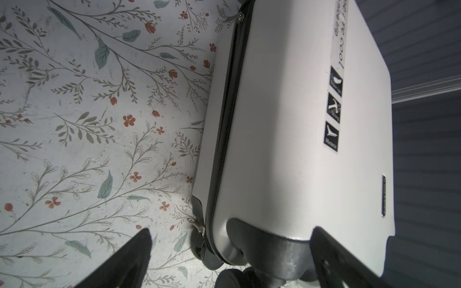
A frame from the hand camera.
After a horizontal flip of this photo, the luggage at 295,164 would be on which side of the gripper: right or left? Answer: left
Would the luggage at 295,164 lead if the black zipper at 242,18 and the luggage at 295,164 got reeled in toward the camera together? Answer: yes
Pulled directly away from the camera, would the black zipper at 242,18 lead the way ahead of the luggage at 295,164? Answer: yes
